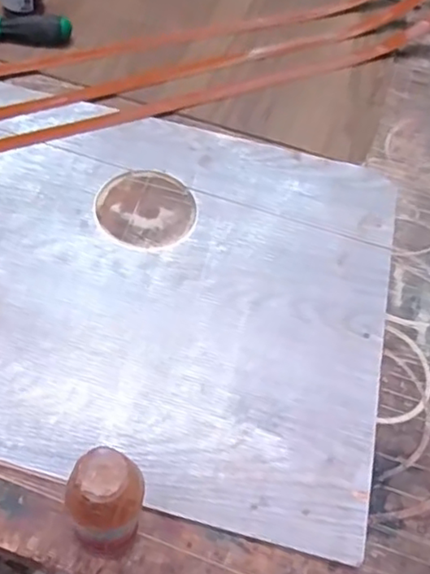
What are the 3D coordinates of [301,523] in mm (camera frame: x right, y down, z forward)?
(75, 212, 559)

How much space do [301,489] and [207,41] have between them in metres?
0.639

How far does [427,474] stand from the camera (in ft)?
2.015

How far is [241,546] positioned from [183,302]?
253mm

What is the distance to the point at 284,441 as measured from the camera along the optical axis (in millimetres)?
600

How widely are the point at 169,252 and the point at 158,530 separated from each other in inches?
11.89

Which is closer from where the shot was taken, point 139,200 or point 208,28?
point 139,200

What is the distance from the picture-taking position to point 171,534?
543 millimetres

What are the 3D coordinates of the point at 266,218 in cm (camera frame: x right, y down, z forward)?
(5.7, -7.9, 75.3)

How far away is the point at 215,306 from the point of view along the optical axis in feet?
2.211

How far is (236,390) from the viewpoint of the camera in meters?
0.625

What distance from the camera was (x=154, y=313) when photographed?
65.8 centimetres

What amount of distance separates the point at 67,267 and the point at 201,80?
0.352 metres

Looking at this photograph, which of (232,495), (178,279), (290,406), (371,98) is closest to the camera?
(232,495)

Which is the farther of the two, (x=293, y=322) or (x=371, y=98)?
(x=371, y=98)

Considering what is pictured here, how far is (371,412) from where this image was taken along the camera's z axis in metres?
0.630

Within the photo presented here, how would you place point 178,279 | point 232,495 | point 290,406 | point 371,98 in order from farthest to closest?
1. point 371,98
2. point 178,279
3. point 290,406
4. point 232,495

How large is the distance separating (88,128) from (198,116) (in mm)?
146

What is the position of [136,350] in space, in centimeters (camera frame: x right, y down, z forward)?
(-8.1, 6.5, 63.1)

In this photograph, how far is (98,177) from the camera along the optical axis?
751 millimetres

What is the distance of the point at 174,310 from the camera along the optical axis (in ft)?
2.174

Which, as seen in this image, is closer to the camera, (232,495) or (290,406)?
(232,495)

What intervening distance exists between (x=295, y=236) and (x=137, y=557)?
0.392m
